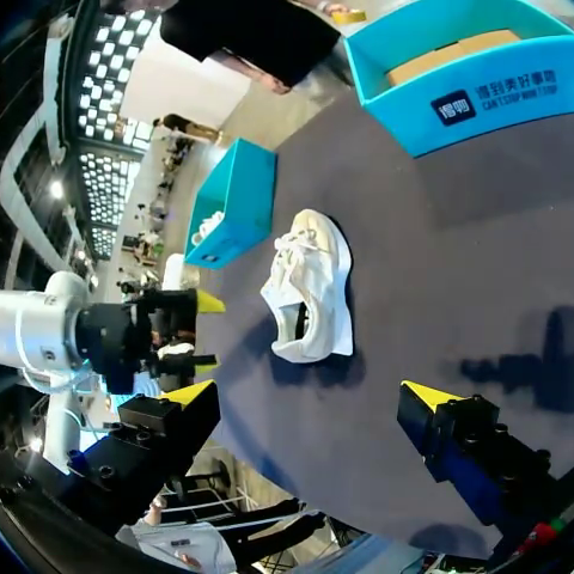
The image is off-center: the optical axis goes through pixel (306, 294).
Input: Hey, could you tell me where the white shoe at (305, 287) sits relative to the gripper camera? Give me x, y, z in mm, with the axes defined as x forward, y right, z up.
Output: (370, -6, 10)
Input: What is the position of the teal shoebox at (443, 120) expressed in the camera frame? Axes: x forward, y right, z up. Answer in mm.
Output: (255, 188, 246)
